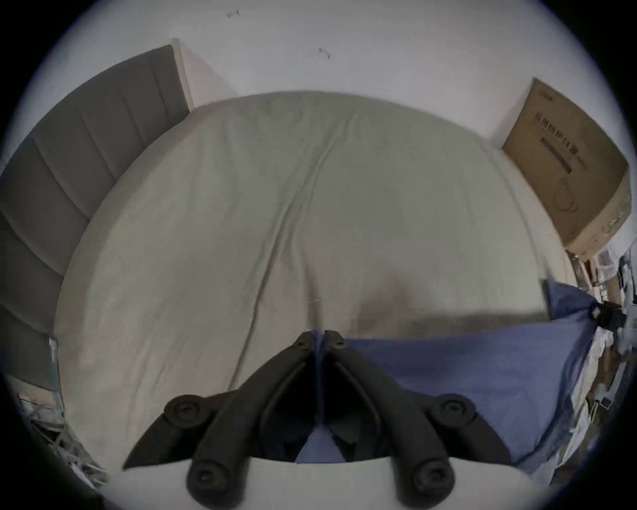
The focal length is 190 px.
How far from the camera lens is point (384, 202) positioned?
9.42 inches

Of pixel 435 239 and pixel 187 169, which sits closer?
pixel 435 239

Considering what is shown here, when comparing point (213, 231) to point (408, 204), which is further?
point (408, 204)

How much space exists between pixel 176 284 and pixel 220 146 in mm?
291

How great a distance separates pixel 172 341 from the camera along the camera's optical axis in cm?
14.4

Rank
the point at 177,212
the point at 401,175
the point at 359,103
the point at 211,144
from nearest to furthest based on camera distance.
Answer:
the point at 177,212 < the point at 401,175 < the point at 211,144 < the point at 359,103

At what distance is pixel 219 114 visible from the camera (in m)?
0.43

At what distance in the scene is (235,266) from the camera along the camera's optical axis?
18.7 centimetres

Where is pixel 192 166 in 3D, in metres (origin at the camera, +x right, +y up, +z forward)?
(-0.238, 0.169, 0.278)

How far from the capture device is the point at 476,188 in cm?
28.7

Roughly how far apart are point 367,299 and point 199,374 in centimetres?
17.9

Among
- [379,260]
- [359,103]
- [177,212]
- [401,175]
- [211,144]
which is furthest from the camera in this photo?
[359,103]

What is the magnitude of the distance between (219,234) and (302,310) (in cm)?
13.3

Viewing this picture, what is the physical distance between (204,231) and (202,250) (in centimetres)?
2.7

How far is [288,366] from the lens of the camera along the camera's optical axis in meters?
0.07

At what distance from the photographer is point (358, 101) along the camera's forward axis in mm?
487

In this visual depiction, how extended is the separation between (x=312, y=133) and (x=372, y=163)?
14.4 cm

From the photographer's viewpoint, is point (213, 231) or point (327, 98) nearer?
point (213, 231)

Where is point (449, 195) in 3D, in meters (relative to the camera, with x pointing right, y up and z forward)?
(0.223, 0.104, 0.262)

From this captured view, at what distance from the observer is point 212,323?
0.16m

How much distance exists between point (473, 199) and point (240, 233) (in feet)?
1.30

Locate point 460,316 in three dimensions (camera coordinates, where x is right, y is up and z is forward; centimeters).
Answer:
(15.9, -6.8, 16.7)

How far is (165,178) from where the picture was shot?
0.870 feet
